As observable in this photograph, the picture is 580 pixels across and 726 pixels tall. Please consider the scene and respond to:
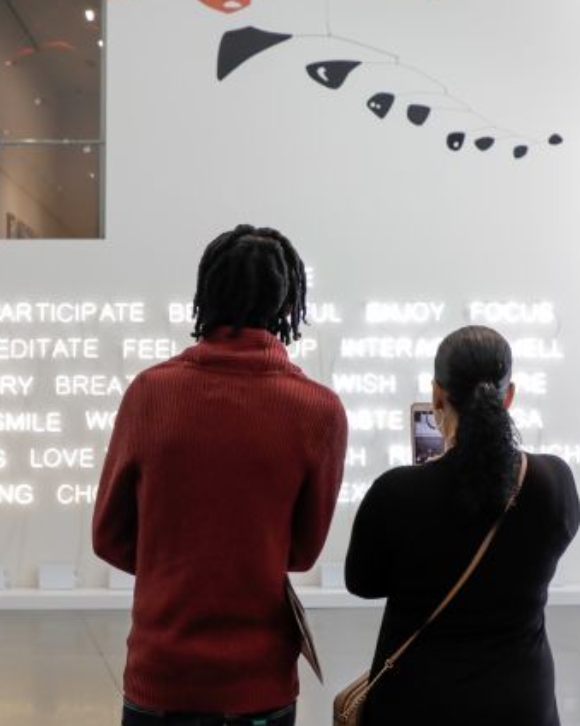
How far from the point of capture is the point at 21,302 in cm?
858

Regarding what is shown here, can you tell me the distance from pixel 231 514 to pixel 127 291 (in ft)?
23.6

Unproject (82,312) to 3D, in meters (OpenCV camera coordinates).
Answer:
(-1.75, -0.43, 8.56)

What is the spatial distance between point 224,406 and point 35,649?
5485 mm

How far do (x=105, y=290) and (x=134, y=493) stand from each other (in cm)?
713

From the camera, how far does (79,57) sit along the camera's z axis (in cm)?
911

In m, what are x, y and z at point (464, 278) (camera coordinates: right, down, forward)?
(1.50, -0.73, 8.65)

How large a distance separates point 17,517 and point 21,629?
1349 mm

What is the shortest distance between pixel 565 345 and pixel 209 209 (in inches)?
129

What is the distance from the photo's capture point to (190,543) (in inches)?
61.2

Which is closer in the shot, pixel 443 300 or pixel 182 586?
pixel 182 586

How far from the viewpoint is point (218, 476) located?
5.09 ft

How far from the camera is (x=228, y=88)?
8754 mm

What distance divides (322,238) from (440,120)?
4.83 ft

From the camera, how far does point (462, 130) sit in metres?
8.76

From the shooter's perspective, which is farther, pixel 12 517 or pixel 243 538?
pixel 12 517

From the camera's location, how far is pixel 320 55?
880 cm

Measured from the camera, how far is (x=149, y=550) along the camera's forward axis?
159 cm

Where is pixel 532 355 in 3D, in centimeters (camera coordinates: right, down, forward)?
(208, -7, 862)

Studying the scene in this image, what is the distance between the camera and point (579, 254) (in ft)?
28.6

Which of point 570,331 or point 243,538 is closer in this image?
point 243,538
